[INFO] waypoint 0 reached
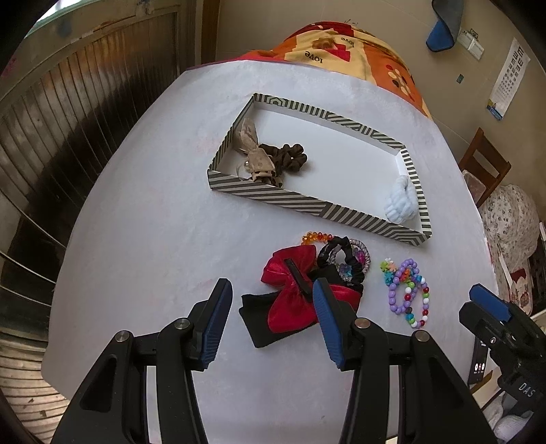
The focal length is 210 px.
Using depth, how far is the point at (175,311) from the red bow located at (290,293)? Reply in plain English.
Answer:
I get 120 mm.
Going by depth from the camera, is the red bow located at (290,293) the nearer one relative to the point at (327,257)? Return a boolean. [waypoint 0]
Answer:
true
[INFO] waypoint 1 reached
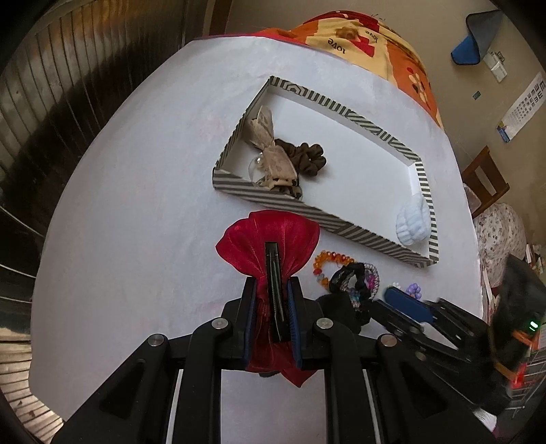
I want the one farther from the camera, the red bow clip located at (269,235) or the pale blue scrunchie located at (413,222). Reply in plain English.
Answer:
The pale blue scrunchie is the more distant one.
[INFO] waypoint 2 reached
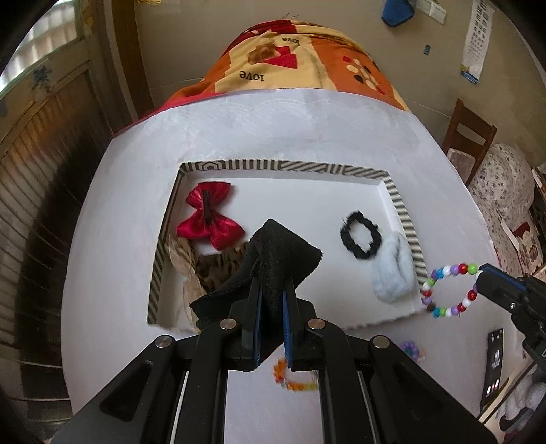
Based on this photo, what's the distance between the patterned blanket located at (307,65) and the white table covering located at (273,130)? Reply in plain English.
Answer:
Roughly 222 mm.
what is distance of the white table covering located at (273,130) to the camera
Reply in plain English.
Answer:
It's roughly 342 mm from the lens.
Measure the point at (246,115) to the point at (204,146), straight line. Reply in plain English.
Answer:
Roughly 99 mm in a straight line.
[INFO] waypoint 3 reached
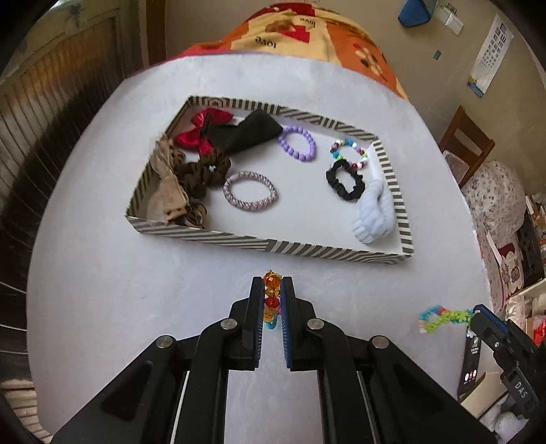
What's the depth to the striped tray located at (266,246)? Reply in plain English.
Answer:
Close to 203 mm.
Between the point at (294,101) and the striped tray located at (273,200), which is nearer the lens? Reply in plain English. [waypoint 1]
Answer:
Closer: the striped tray located at (273,200)
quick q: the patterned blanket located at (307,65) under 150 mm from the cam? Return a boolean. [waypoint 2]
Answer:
false
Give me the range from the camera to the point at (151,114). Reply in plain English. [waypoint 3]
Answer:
281 mm.
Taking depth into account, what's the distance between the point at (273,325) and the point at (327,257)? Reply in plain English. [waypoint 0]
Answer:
roughly 97 mm
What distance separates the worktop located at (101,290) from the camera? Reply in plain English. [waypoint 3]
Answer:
Close to 163 mm.
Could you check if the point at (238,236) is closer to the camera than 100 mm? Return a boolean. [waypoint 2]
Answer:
false
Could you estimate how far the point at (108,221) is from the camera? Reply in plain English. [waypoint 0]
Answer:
It's about 214 mm away.
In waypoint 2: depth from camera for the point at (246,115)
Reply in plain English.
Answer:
Approximately 344 mm.
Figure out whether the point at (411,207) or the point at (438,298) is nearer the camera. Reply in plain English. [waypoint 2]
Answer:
Closer: the point at (438,298)
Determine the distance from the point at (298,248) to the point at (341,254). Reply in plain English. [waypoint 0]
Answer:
Looks like 65 mm.
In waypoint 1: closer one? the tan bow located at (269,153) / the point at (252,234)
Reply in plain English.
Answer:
Going with the point at (252,234).
